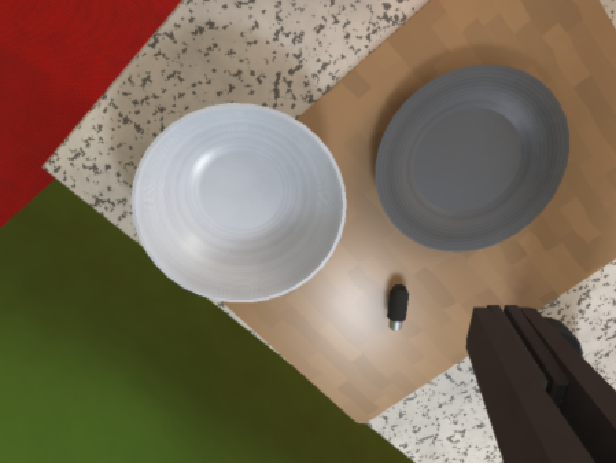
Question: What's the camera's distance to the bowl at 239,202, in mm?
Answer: About 481 mm.

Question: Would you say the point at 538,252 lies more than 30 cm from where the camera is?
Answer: Yes.

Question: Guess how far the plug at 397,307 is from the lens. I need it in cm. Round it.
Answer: About 53 cm.

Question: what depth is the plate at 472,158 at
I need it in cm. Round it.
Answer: About 48 cm.

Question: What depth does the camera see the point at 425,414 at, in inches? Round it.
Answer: About 24 in.

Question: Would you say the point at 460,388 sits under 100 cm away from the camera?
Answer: Yes.

